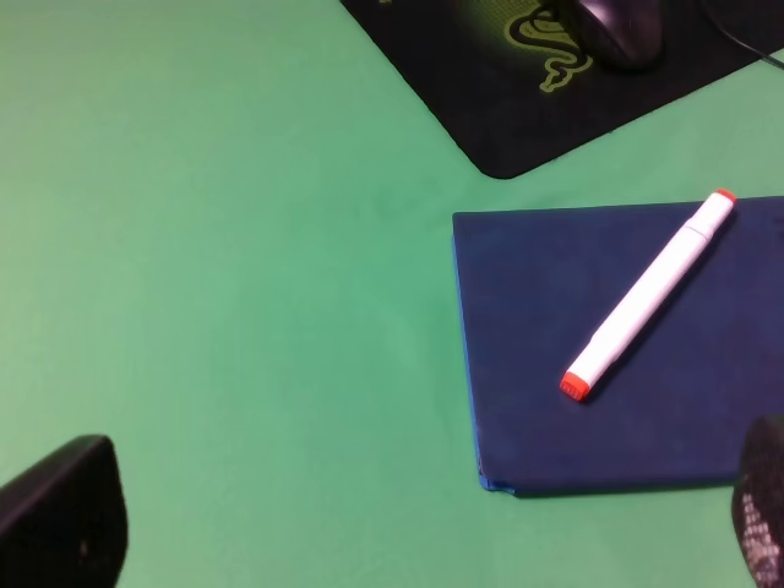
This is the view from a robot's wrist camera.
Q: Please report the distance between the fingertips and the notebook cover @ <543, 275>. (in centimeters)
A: 29.4 centimeters.
